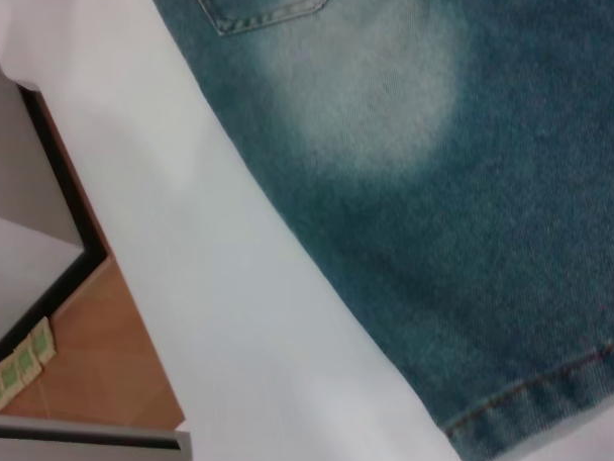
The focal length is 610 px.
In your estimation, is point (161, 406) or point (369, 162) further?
point (161, 406)

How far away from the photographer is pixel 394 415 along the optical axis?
23.5 centimetres

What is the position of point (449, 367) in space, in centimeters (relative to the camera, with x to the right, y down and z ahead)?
(5.3, 5.1, 22.8)

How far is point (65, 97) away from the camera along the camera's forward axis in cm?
44.1

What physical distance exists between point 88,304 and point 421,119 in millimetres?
1369

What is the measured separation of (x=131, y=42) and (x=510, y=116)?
27.4cm

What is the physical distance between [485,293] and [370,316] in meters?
0.05

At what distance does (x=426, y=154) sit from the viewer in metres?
0.27

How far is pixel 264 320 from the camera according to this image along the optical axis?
28.3 cm

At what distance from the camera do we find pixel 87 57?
44.3cm

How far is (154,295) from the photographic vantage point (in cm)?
32.7

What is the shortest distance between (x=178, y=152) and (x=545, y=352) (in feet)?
0.75

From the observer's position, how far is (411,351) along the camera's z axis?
0.24m

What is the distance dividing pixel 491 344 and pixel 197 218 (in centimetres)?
17.1

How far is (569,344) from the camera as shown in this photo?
0.21m

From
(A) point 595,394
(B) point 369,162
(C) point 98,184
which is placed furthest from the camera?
(C) point 98,184

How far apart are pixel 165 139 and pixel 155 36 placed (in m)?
0.09

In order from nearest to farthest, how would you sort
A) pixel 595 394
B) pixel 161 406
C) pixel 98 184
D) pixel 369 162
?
pixel 595 394 → pixel 369 162 → pixel 98 184 → pixel 161 406

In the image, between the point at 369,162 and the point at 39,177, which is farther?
the point at 39,177

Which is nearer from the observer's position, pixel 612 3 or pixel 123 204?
pixel 612 3

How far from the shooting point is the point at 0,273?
1409 mm

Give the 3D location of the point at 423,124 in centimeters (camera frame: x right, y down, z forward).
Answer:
(5.2, -4.7, 27.1)

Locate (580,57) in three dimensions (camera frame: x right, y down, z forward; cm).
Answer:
(10.8, -6.9, 24.3)
